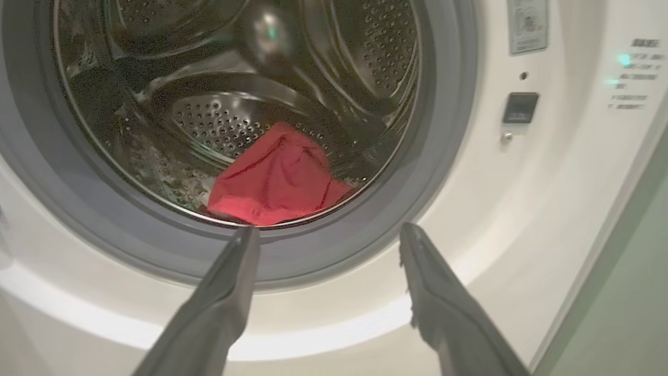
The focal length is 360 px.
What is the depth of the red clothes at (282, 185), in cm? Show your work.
Real size ~ 13.1 cm
Endpoints: (243, 222), (322, 149)
Size in the image = sqrt((322 - 243)**2 + (222 - 149)**2) = 108 px
Depth = focal length * real size / size in the image = 360 * 13.1 / 108 = 43.7 cm
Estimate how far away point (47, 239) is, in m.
0.279
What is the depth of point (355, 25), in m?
0.531
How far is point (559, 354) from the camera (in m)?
0.413
